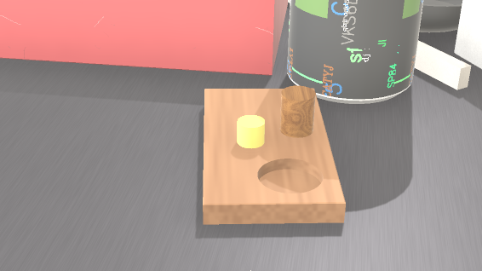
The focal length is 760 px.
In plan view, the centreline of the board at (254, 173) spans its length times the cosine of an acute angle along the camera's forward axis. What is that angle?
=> Roughly 2°
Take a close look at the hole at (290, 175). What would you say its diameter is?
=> Roughly 2.9 centimeters
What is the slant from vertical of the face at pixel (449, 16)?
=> Roughly 15°
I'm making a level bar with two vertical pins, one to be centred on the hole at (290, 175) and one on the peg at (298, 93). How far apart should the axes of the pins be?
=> Roughly 4.3 centimeters
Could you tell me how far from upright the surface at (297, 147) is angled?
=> Roughly 90°
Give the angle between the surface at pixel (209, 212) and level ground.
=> Roughly 90°
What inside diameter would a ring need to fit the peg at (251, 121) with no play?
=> Roughly 1.3 centimeters
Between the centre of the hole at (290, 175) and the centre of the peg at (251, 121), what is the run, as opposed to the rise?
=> Roughly 3.5 centimeters
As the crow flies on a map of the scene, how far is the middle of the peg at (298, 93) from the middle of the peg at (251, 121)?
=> Roughly 2.6 centimeters
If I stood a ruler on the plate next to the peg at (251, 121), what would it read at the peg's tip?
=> Roughly 1.1 centimeters
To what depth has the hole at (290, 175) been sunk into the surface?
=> Roughly 0.6 centimeters
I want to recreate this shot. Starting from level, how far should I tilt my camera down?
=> Roughly 29°
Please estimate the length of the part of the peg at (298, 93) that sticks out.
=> Roughly 2.0 centimeters
